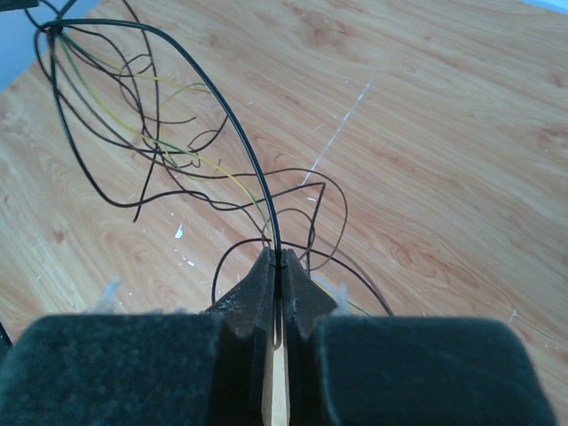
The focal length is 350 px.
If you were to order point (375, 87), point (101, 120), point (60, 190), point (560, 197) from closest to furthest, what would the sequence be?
point (560, 197)
point (375, 87)
point (60, 190)
point (101, 120)

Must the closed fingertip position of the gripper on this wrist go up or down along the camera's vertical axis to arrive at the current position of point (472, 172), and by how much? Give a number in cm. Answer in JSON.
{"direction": "up", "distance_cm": 5.8}

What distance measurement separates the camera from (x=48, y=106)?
554 mm

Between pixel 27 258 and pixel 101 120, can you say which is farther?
pixel 101 120

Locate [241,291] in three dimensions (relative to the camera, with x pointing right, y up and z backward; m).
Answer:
(-0.011, -0.022, -0.095)

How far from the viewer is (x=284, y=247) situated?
36.8 centimetres

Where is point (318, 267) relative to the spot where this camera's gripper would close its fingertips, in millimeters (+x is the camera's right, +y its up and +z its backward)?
(44, -38, -202)

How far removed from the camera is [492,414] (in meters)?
0.028

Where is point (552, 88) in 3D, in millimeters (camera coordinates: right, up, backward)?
(287, 130, -362)

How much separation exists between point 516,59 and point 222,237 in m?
0.388

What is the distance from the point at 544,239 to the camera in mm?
311

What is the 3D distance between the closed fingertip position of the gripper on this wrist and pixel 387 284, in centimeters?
21.6

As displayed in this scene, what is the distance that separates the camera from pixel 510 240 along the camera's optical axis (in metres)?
0.317

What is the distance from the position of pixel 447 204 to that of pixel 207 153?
0.286 meters

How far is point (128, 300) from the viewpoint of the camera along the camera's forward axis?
1.274 feet

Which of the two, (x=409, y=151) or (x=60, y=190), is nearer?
(x=409, y=151)

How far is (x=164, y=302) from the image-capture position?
1.237 ft

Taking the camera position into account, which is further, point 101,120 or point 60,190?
point 101,120

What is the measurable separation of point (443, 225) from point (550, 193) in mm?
102

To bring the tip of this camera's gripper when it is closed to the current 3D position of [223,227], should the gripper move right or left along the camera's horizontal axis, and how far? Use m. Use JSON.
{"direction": "left", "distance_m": 0.060}

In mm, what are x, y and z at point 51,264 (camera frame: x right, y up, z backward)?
(-291, -69, -433)

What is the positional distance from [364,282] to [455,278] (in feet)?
0.272

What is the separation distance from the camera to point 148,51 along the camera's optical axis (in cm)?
54.4

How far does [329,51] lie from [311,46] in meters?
0.029

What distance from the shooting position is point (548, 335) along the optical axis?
0.931 feet

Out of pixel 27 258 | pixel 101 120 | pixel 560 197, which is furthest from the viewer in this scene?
pixel 101 120

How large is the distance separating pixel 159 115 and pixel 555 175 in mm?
474
